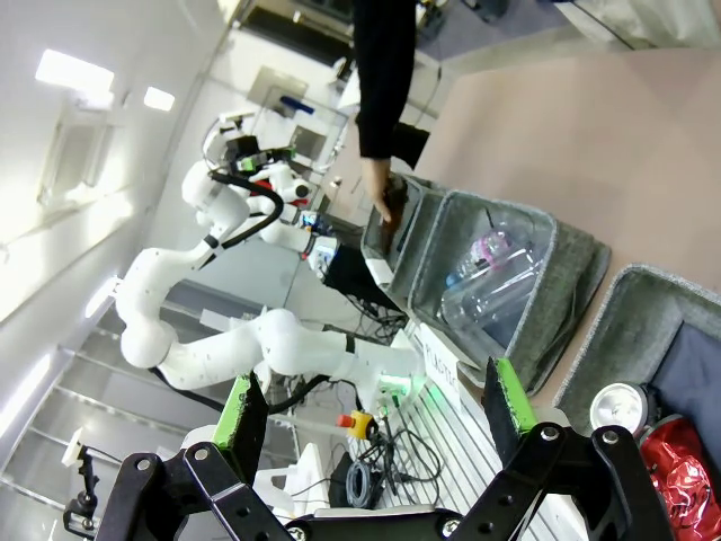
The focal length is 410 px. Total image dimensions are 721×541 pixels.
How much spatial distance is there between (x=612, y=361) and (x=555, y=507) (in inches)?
6.10

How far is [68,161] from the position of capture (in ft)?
8.724

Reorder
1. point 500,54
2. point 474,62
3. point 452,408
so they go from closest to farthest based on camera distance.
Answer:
point 452,408 < point 500,54 < point 474,62

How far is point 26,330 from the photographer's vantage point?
8.657 ft

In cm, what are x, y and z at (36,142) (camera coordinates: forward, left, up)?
(214.7, 230.3, 96.4)

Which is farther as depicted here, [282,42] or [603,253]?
[282,42]

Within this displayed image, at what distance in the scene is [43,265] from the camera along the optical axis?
8.727 ft

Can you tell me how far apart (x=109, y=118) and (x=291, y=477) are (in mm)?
3470

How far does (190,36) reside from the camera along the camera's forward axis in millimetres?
3888

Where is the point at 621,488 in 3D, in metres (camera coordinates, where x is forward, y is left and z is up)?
(0.072, -0.060, -0.048)

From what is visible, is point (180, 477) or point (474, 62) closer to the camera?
point (180, 477)

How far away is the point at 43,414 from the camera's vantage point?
9.349 ft

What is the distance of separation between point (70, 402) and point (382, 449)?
3624mm

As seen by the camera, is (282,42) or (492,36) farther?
(282,42)

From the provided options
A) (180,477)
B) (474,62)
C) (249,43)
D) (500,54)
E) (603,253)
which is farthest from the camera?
(249,43)

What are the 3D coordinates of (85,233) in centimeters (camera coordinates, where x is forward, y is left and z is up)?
(323.0, 258.5, 41.7)

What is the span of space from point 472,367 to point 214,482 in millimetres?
484

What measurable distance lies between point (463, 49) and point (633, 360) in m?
3.188

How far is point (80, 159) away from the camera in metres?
2.841

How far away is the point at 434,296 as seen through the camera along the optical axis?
2.344 ft

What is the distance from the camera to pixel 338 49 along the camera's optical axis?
15.385ft

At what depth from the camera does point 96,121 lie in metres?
2.853

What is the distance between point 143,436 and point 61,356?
3.735 ft
